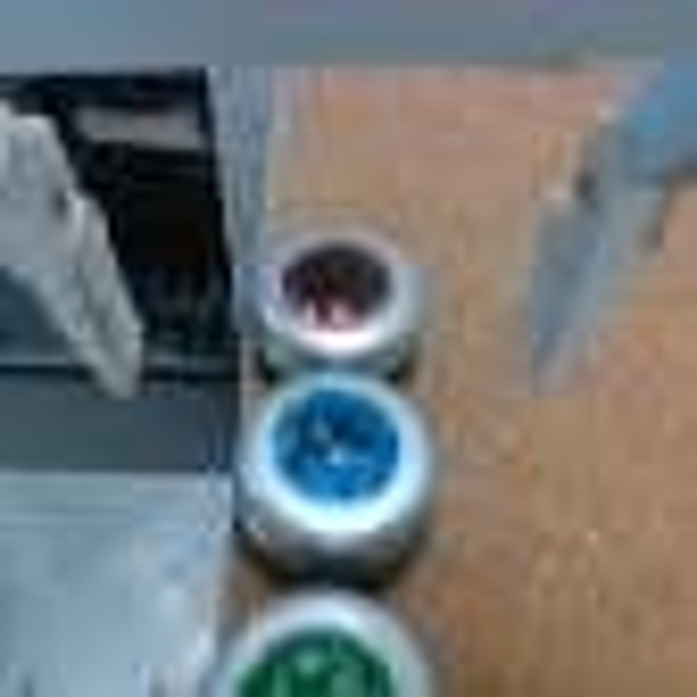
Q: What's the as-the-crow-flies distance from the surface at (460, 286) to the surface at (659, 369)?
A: About 0.092 metres.
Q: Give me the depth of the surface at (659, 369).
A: About 0.368 metres.
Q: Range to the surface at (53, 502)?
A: About 0.818 metres.
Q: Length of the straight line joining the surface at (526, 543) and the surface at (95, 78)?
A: About 1.661 metres.
